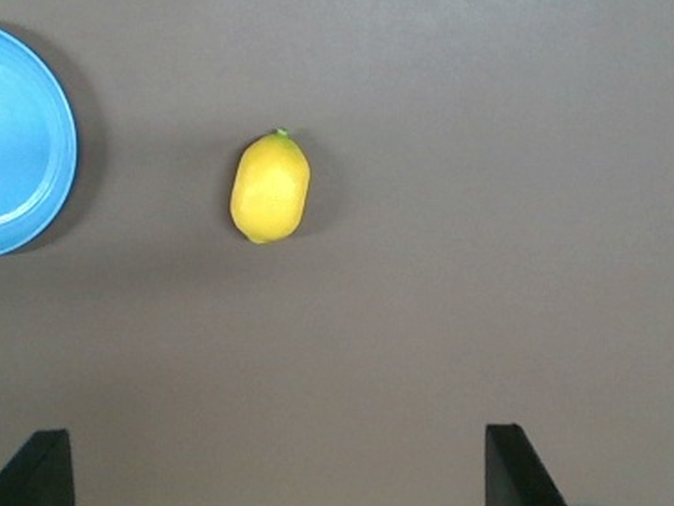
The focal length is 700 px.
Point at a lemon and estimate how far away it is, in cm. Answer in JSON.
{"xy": [270, 189], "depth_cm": 51.9}
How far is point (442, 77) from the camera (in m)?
0.58
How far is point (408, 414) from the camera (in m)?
0.63
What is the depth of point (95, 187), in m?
0.59
